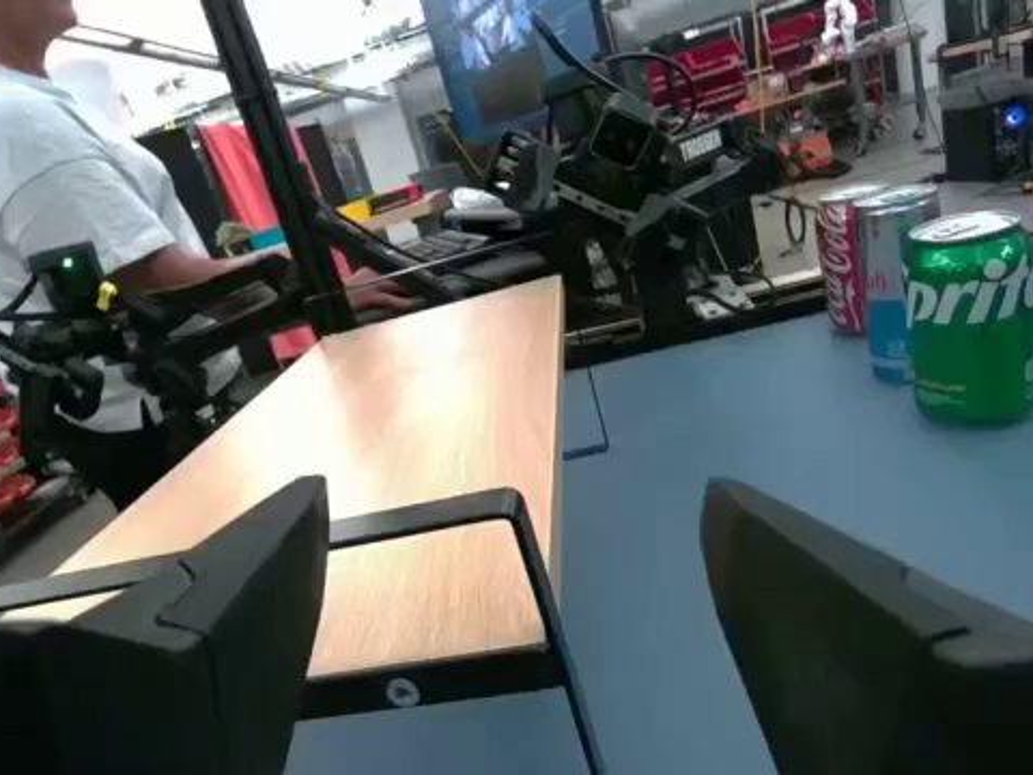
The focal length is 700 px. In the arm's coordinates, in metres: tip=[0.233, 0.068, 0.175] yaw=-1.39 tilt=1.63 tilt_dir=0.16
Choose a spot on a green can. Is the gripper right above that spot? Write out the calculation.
Green can: at (973, 257)
Spot straight below the gripper: below the image
Error right in the image: about 0.274 m
Error up in the image: about 0.299 m
Image right, in the arm's axes = (cos(yaw), sin(yaw)) = (cos(-1.39), sin(-1.39)) = (0.180, -0.984)
Image up, in the arm's axes = (-sin(yaw), cos(yaw)) = (0.984, 0.180)
Move = error right * image right + error up * image up = 0.274 * (0.180, -0.984) + 0.299 * (0.984, 0.180) = (0.344, -0.216) m
Goal = tip + move = (0.233, 0.068) + (0.344, -0.216) = (0.577, -0.148) m
Distance to move = sqrt(0.344^2 + (-0.216)^2) = 0.406 m
Lined up (within 0.02 m)? 0.406 >= 0.02, so no
